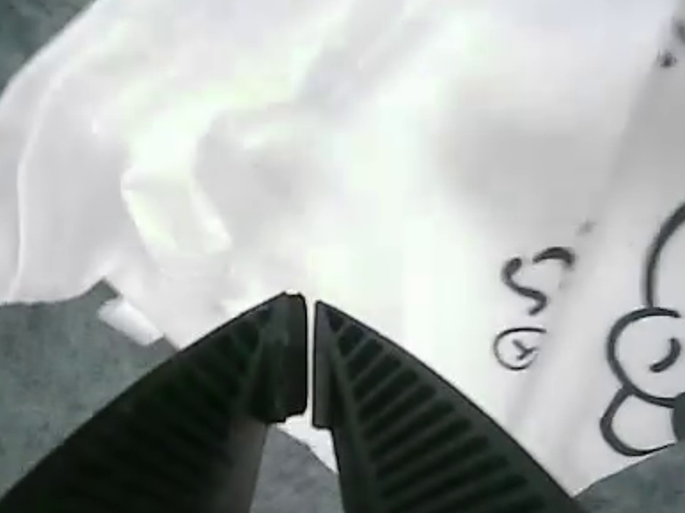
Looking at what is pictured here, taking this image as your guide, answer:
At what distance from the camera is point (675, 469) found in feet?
0.749

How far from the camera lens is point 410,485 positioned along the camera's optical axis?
95 mm

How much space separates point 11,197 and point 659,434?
0.166 meters

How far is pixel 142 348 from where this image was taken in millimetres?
215

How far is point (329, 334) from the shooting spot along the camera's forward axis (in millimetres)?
125

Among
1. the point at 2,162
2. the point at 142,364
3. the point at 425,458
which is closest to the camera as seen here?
the point at 425,458

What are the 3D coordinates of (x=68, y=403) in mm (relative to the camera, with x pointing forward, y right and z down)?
(229, -76, 40)

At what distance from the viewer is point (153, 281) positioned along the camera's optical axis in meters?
0.198

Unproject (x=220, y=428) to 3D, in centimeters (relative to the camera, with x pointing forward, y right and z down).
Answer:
(10.3, -1.5, 2.2)

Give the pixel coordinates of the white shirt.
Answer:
(366, 102)

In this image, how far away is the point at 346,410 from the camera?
0.108 m

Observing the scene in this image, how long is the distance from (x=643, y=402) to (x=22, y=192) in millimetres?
156

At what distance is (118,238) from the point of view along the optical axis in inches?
7.52

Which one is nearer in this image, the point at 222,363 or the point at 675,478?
the point at 222,363

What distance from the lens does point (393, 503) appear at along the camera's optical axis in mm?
92

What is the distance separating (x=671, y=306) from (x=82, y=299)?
143 millimetres
